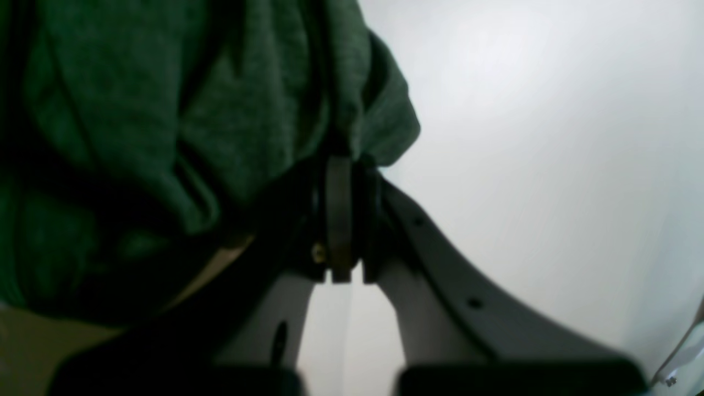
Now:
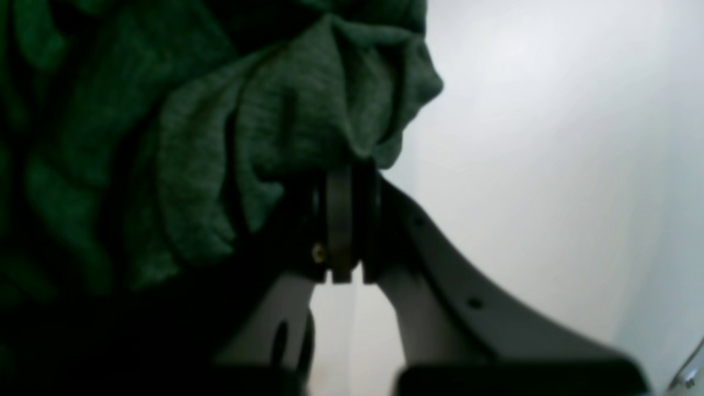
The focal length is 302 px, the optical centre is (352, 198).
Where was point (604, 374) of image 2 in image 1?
on the gripper
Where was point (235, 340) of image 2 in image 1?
on the gripper
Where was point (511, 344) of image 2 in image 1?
on the gripper
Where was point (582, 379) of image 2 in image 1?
on the gripper
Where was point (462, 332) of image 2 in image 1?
on the gripper
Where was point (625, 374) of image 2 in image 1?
on the gripper
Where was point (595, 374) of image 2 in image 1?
on the gripper
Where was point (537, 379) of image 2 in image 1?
on the gripper
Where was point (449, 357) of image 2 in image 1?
on the gripper
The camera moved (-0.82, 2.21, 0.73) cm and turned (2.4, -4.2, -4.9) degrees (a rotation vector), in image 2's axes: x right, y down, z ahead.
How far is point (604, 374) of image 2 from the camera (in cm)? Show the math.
Same point in image 1: it moves with the camera, so can't triangulate
Estimated depth ≈ 3.7 cm
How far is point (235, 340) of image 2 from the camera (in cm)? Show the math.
Same point in image 1: it moves with the camera, so can't triangulate
Estimated depth ≈ 4.9 cm
